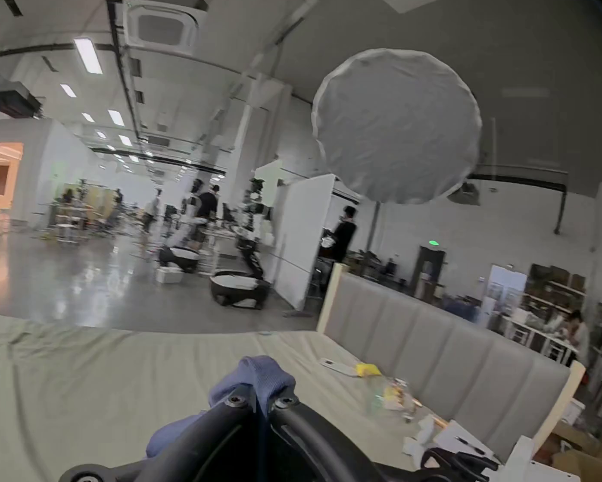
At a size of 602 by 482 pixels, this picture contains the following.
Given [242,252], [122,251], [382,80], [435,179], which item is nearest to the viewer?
[382,80]

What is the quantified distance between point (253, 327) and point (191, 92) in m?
6.695

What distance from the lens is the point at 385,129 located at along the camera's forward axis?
1082 millimetres

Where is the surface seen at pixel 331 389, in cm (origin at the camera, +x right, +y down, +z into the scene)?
(12.1, 50.3, 73.9)

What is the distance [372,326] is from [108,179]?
7.456 m

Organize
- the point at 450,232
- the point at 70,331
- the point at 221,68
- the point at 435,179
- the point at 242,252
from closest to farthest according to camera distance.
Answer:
the point at 70,331
the point at 435,179
the point at 242,252
the point at 221,68
the point at 450,232

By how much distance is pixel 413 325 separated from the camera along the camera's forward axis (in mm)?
865

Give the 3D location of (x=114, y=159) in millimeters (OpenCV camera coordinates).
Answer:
(-5142, -2573, 5454)

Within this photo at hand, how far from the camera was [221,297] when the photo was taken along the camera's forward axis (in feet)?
8.594

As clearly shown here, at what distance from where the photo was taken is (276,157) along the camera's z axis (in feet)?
21.057

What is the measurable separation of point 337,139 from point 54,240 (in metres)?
5.883

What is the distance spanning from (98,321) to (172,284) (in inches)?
57.21

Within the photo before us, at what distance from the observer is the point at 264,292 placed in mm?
2800

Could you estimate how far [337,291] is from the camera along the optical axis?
48.94 inches

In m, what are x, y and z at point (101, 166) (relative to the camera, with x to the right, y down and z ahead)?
(-5.476, -2.396, 5.236)

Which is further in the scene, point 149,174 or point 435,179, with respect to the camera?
point 149,174

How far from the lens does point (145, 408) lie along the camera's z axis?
0.413m

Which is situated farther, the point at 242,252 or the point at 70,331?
the point at 242,252

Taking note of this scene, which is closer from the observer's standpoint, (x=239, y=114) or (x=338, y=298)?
(x=338, y=298)

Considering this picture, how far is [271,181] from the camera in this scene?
4160 mm

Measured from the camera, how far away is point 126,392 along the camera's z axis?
43.3 centimetres

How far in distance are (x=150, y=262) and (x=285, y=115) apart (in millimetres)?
5194

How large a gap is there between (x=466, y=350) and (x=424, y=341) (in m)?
0.175
